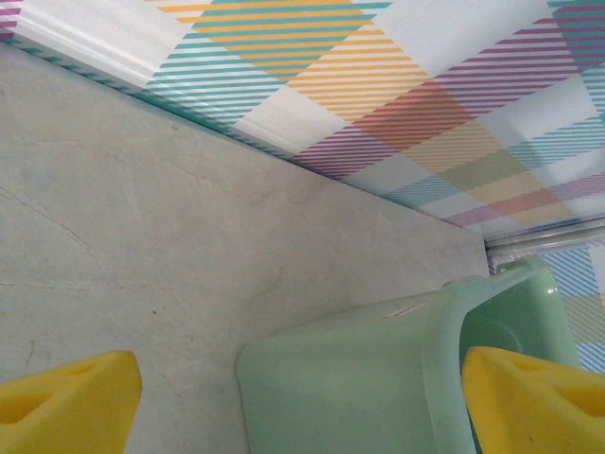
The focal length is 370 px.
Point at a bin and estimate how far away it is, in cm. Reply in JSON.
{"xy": [362, 380], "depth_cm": 20.2}
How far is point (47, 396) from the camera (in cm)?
6.9
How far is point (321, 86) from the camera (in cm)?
31.6
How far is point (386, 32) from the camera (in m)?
0.263
